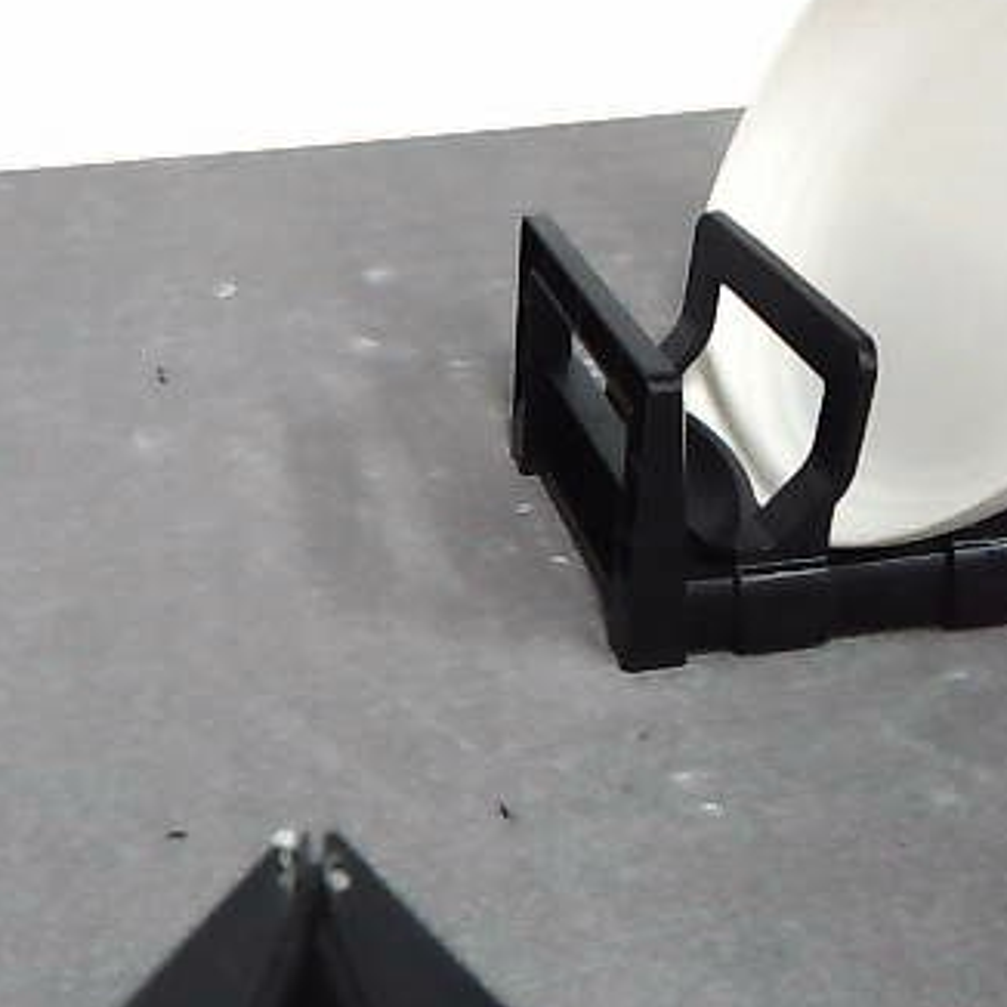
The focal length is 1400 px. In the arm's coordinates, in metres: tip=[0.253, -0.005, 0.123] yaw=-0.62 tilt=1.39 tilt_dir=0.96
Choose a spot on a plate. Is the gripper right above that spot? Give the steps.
Plate: pixel (1005, 140)
Going straight down, the gripper lands: below the image
Error right in the image ≈ 0.184 m
Error up in the image ≈ 0.281 m
Image right, in the arm's axes = (cos(yaw), sin(yaw)) = (cos(-0.62), sin(-0.62)) = (0.814, -0.581)
Image up, in the arm's axes = (-sin(yaw), cos(yaw)) = (0.581, 0.814)
Move = error right * image right + error up * image up = 0.184 * (0.814, -0.581) + 0.281 * (0.581, 0.814) = (0.313, 0.122) m
Target = tip + move = (0.253, -0.005) + (0.313, 0.122) = (0.566, 0.117) m
Length of the move = sqrt(0.313^2 + 0.122^2) = 0.336 m
Lined up (within 0.02 m)? 0.336 >= 0.02, so no
